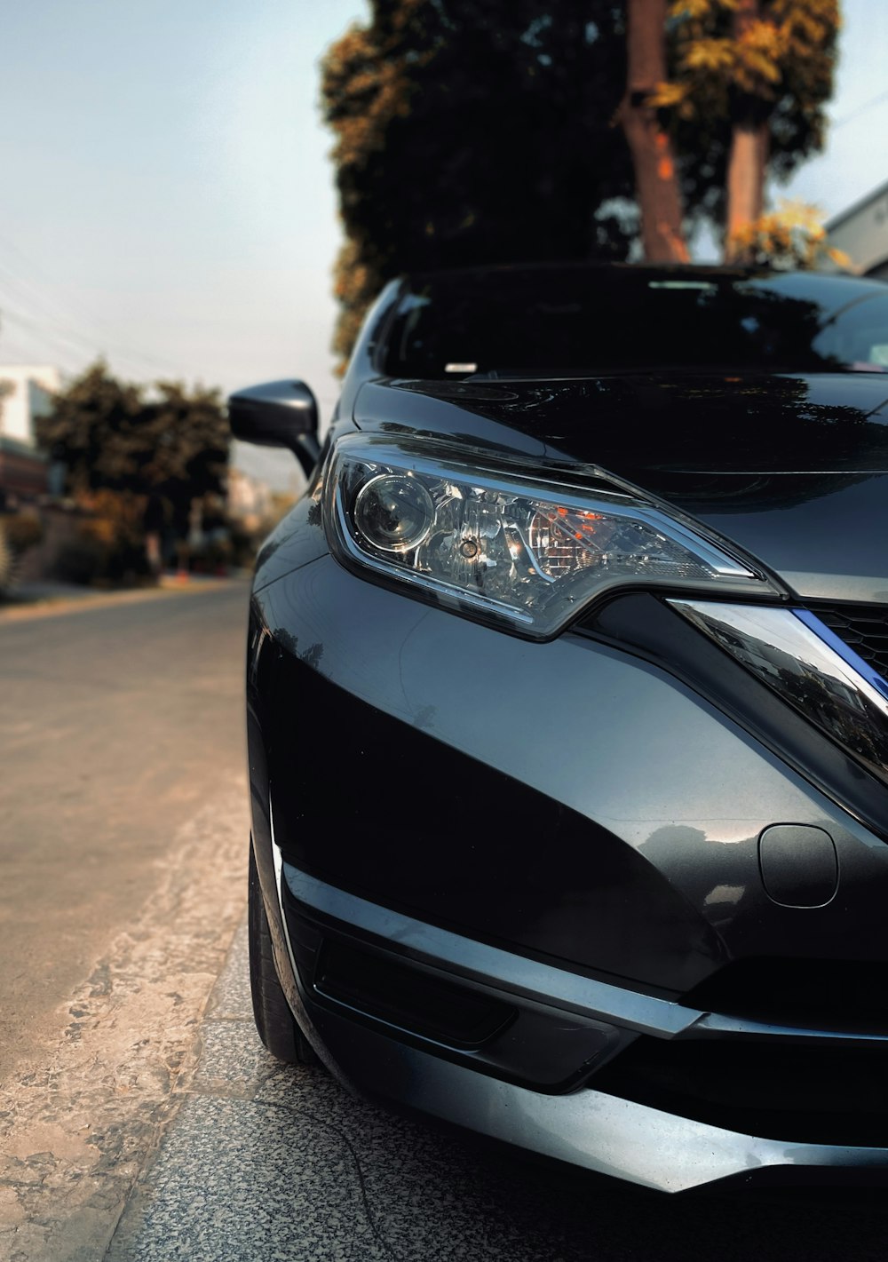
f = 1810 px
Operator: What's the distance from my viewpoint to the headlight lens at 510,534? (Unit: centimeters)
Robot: Roughly 217.7 cm from the viewpoint.
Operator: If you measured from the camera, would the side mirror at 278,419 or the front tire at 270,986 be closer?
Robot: Should be the front tire.
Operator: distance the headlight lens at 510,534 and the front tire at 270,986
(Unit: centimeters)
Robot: roughly 74.4 cm
